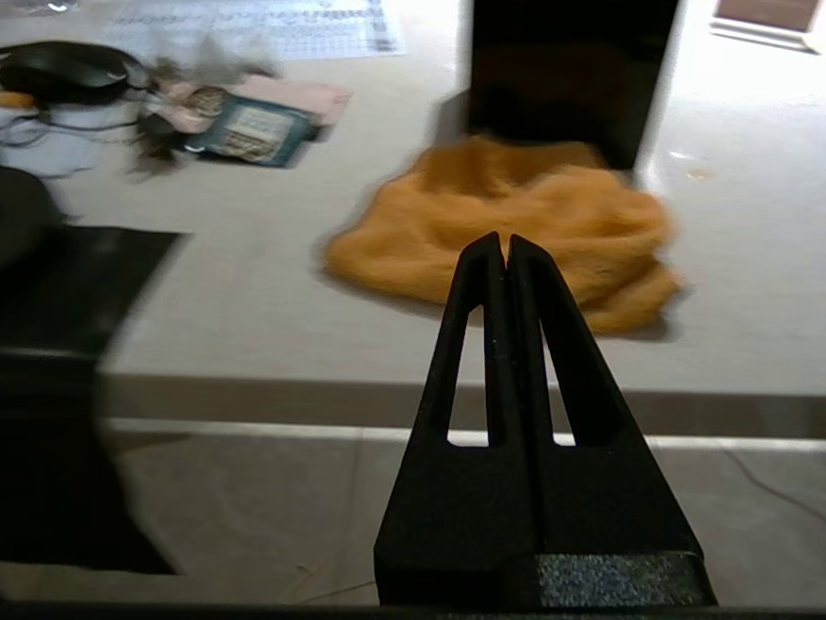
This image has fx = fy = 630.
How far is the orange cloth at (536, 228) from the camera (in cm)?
37.7
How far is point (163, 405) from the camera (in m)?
0.32
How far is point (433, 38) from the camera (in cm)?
63.6
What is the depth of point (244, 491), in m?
1.20
